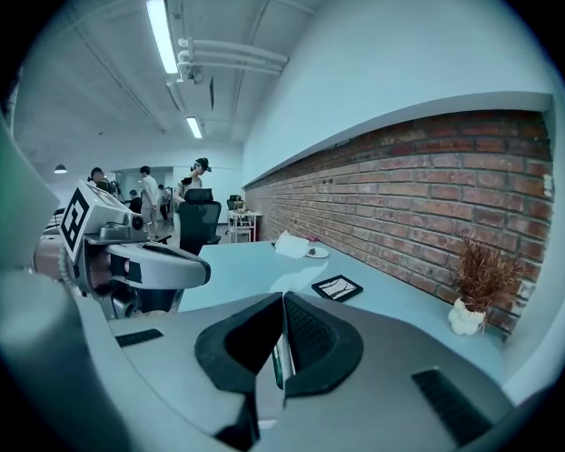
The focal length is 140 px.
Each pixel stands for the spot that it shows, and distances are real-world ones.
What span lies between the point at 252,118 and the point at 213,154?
6.626 ft

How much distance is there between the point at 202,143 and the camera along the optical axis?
390.4 centimetres

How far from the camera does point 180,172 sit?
12.663 ft

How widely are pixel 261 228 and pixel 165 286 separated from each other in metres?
2.60

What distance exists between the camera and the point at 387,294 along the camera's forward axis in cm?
39.2

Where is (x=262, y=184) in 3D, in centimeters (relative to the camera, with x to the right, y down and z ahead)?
(-36.7, -78.5, 250.9)

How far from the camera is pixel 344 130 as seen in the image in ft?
1.87

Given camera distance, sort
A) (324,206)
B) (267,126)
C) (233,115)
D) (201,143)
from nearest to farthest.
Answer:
(324,206) < (267,126) < (233,115) < (201,143)

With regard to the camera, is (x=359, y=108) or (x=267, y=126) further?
(x=267, y=126)

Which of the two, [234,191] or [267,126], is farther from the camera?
[234,191]

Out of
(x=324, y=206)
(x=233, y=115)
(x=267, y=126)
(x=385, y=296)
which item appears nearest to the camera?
(x=385, y=296)

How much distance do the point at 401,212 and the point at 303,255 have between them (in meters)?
0.51

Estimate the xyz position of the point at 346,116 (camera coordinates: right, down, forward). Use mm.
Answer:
(316, -542, 540)

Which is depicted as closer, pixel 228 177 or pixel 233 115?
pixel 233 115

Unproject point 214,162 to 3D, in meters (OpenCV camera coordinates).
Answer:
(-2.311, -2.170, 4.192)

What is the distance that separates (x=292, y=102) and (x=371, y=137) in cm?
92.7

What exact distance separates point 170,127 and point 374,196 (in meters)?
5.39

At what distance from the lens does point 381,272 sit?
0.55 metres

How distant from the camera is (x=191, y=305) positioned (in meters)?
0.32

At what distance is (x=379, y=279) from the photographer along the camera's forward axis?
49.0 centimetres

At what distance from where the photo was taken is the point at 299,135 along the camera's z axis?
3.180ft

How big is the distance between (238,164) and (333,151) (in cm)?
436.3

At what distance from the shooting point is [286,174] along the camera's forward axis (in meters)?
1.53
